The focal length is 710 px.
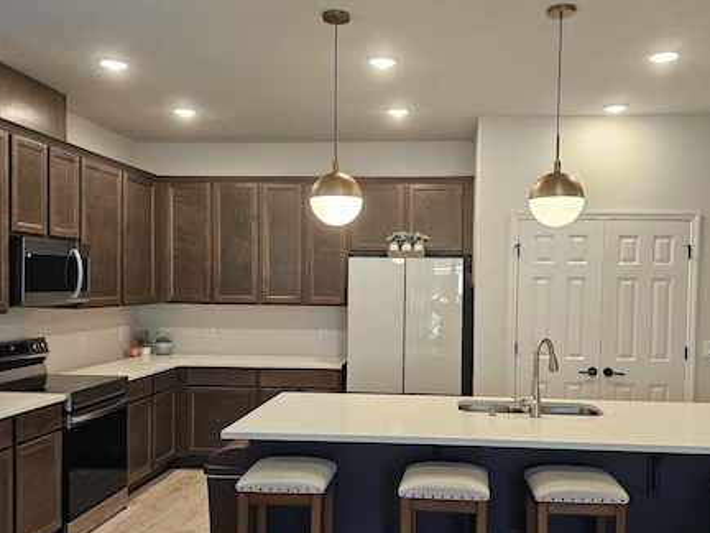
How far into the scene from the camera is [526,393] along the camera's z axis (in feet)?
16.0

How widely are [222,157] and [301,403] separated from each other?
134 inches

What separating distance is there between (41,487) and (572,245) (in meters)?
3.63

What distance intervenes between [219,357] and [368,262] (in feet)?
5.38

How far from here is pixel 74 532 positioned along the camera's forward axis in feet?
13.2

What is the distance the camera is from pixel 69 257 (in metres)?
4.45

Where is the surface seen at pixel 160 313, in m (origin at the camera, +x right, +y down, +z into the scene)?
(-1.72, 0.42, 6.35)

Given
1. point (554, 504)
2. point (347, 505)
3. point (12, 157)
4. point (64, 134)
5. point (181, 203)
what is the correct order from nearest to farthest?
point (554, 504), point (347, 505), point (12, 157), point (64, 134), point (181, 203)

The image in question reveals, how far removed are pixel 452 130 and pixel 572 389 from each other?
2.18 meters

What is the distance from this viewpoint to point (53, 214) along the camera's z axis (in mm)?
4426

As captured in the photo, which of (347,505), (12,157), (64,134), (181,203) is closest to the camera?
(347,505)

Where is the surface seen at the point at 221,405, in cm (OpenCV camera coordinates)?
(-105, 110, 555)

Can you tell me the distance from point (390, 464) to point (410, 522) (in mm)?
458

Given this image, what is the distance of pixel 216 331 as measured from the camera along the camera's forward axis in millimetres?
6301

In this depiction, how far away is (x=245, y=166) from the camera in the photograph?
6250 millimetres

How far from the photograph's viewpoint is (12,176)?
4.02 m

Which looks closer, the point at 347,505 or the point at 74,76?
the point at 347,505

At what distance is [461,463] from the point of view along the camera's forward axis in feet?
9.93

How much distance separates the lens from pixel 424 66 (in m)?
3.96

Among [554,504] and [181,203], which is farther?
[181,203]

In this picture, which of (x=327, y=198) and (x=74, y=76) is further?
(x=74, y=76)

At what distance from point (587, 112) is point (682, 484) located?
8.95 feet

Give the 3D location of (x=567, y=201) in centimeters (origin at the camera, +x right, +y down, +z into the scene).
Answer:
(94, -29, 310)
